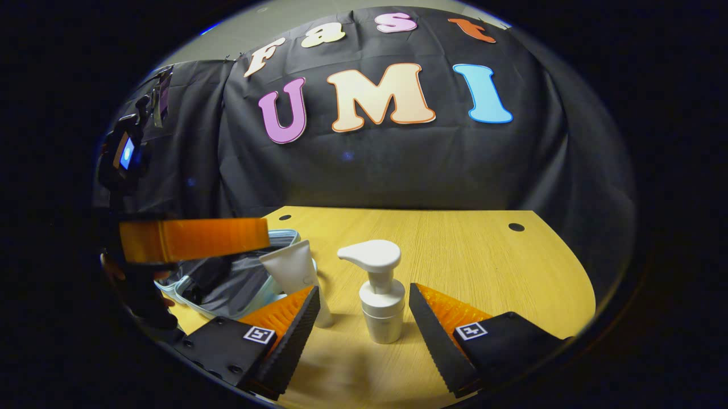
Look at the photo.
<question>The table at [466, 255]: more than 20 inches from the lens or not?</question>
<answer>nope</answer>
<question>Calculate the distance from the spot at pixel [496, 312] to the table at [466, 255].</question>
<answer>7.1 inches</answer>
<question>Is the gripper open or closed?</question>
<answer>It's open.</answer>
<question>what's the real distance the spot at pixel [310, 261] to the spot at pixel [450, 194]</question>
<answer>22.0 inches</answer>
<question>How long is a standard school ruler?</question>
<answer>A standard school ruler is about 30 centimetres long.</answer>
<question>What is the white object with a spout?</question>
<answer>It is a pump dispenser bottle.</answer>
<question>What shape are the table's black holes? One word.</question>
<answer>Round</answer>
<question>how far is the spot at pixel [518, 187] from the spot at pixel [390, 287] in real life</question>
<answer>26.5 inches</answer>
